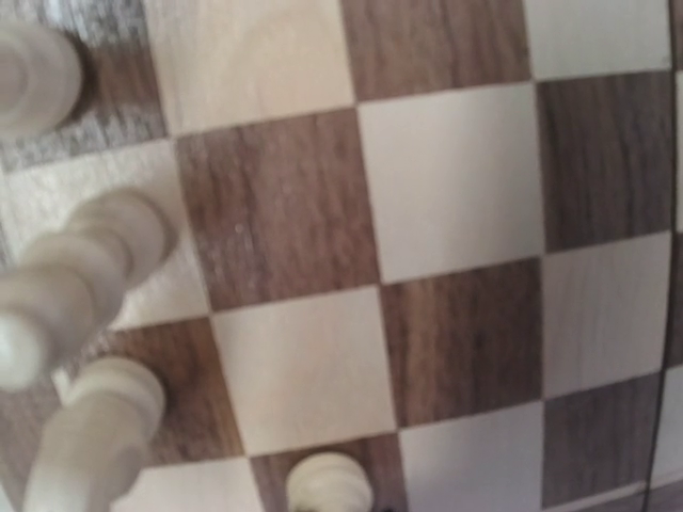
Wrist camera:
depth of point (256, 252)
A) 4.4 centimeters
B) 2.2 centimeters
C) 1.1 centimeters
D) 9.0 centimeters

D

Length of the straight line joining point (378, 362) and point (485, 204)?
A) 0.9 centimeters
B) 1.7 centimeters
C) 3.4 centimeters
D) 6.6 centimeters

C

From this vantage point, how far off is point (680, 273)?
A) 6.2 centimeters
B) 9.8 centimeters

B

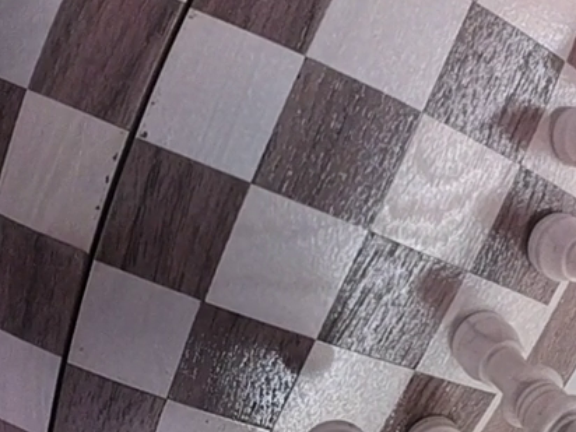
depth of point (81, 420)
A) 44.1 centimeters
B) 28.8 centimeters
C) 12.2 centimeters
D) 18.8 centimeters

C

Length of the straight line joining point (81, 420) and point (508, 85)?
A) 9.4 centimeters
B) 14.3 centimeters
C) 21.8 centimeters
D) 33.2 centimeters

B

From this vantage point, how far off is point (508, 85)?
A) 11.0 centimeters
B) 6.5 centimeters

A

